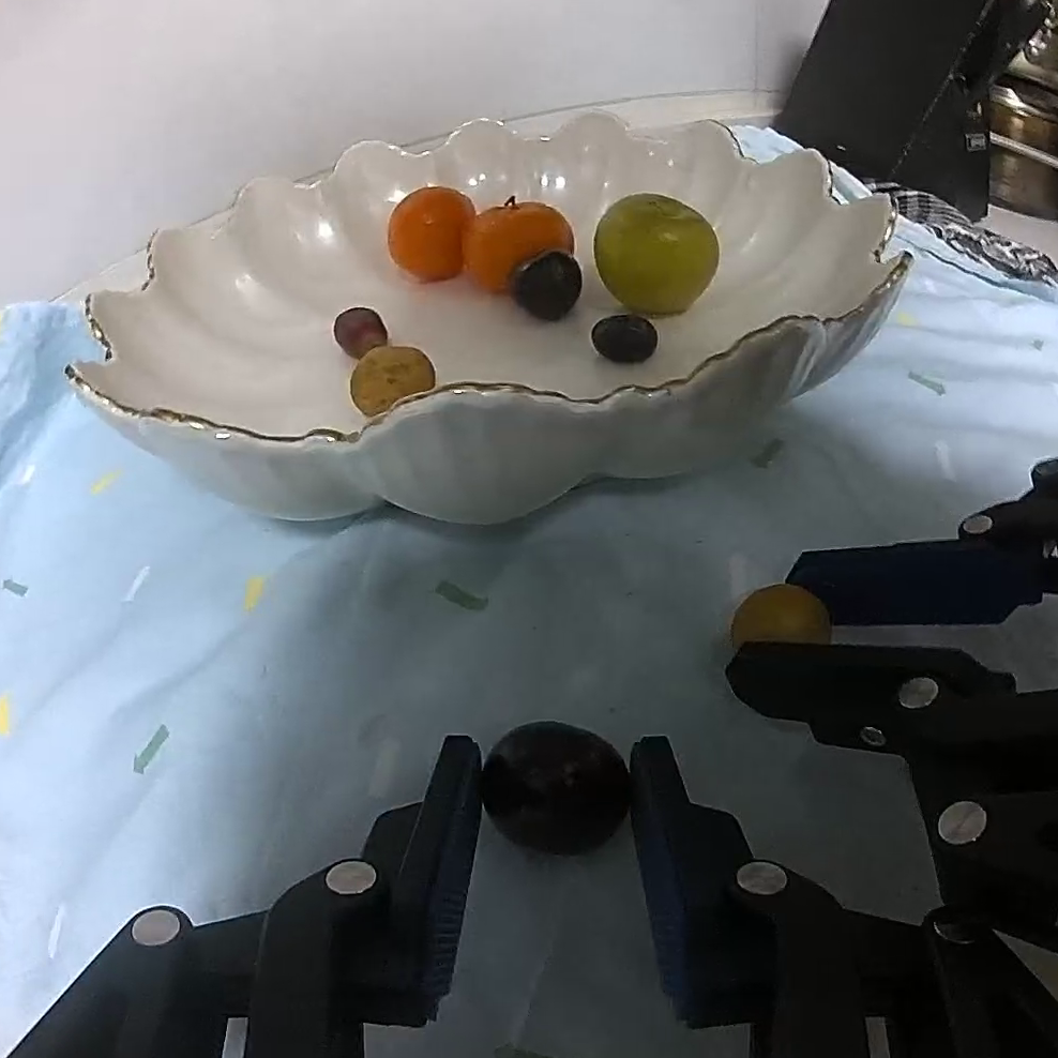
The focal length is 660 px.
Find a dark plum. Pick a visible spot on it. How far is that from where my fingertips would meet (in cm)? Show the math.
Where the fingertips would meet: at (552, 758), depth ≈ 13.1 cm
Dark plum: at (554, 804), depth ≈ 11.1 cm
Forward = object depth − fingertip depth = 11.1 − 13.1 = -2.0 cm
Right of the fingertips ≈ 0.0 cm
Down from the fingertips ≈ 0.3 cm
Straight-line distance = √(forward² + right² + down²) = √((-2.0)² + 0.0² + 0.3²) = 2.0 cm
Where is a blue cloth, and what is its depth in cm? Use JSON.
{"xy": [156, 632], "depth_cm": 16.5}
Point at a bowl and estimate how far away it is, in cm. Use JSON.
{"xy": [475, 459], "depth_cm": 12.0}
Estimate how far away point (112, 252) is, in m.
0.24
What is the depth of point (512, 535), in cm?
17.8
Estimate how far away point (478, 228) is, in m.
0.24
